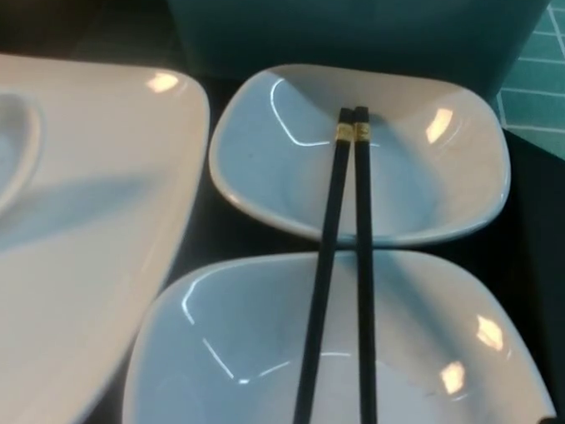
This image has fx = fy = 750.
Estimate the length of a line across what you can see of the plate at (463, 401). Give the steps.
Actual size ≈ 12.7 cm
Edge pixels: (124, 405), (552, 405)
Size in the image = 552 - 124 = 428 px
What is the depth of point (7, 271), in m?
0.29
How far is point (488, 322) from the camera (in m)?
0.26
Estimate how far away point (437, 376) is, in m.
0.27
